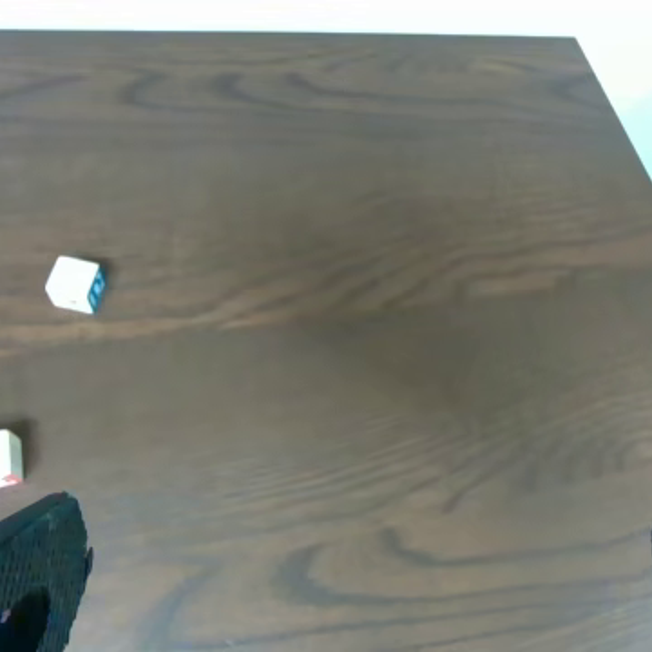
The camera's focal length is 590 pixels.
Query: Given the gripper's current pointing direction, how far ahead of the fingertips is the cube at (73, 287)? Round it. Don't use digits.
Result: Thirty-four centimetres.
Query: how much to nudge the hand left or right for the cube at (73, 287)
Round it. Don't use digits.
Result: Twenty-two centimetres left.
